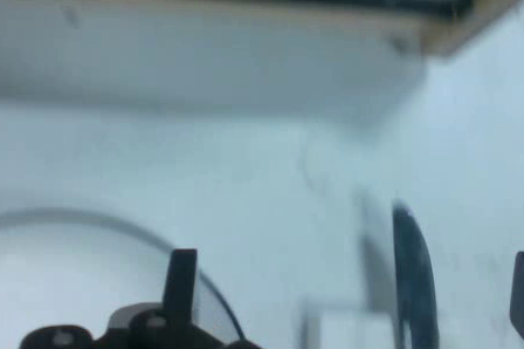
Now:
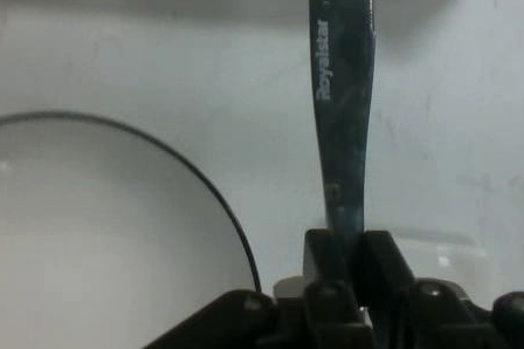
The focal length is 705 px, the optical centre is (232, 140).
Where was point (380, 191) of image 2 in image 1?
[358, 277]
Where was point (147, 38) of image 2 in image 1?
[130, 130]
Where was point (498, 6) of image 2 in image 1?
[457, 97]
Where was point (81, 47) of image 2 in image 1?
[64, 140]
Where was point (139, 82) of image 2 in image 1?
[123, 175]
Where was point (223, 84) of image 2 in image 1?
[206, 175]
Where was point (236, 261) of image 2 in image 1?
hidden
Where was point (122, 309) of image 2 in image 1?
out of view
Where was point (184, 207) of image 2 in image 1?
hidden
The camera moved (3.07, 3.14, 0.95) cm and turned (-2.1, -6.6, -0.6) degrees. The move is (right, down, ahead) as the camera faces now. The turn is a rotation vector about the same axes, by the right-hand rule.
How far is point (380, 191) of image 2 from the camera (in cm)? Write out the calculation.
In image 1: (358, 277)
Lens distortion: small
Corrected for the turn = (358, 277) rotated by (2.1, 6.6, 0.6) degrees = (441, 256)
Shift in y = 256 − 191 = 65 px
Pixels from centre = 256 − 140 = 116 px
Depth = (focal length × move down − pixels from centre × move ahead) / shift = (705 × 3.14 − 116 × 0.95) / 65 = (2213.7 − 110.2) / 65 = 2103.5 / 65 = 32.4 cm
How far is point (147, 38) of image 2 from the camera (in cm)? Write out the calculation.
In image 1: (130, 130)
Lens distortion: small
Corrected for the turn = (130, 130) rotated by (2.1, 6.6, 0.6) degrees = (212, 104)
Shift in y = 104 − 38 = 66 px
Pixels from centre = 104 − 140 = -36 px
Depth = (focal length × move down − pixels from centre × move ahead) / shift = (705 × 3.14 − (-36) × 0.95) / 66 = (2213.7 − (-34.2)) / 66 = 2247.9 / 66 = 34.1 cm
